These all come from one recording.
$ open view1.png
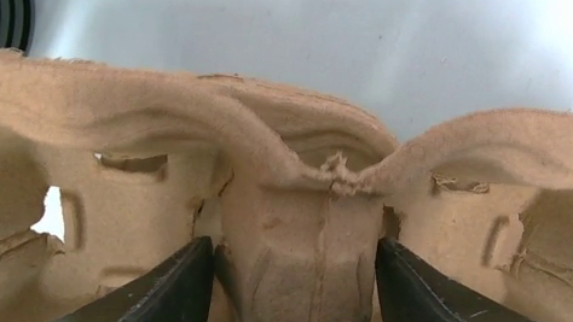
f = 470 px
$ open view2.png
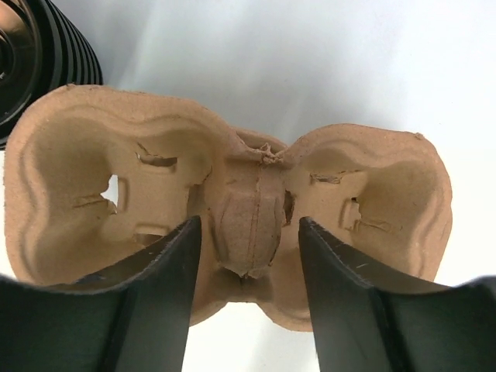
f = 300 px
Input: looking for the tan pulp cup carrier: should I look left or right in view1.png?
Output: right
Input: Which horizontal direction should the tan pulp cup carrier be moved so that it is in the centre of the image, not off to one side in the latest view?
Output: right
